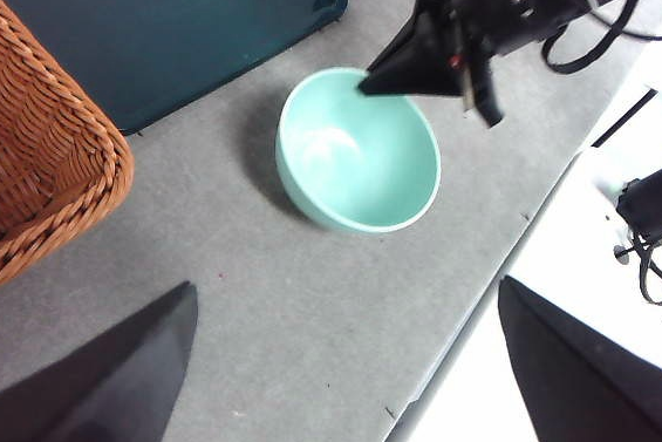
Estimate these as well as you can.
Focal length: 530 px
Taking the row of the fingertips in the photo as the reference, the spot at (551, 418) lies below it.
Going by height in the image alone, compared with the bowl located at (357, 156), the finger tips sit lower.
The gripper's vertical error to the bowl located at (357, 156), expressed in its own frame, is 0.069 m down.
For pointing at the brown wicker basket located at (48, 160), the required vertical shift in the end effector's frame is down.
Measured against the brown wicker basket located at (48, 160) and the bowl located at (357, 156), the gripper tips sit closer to the brown wicker basket.
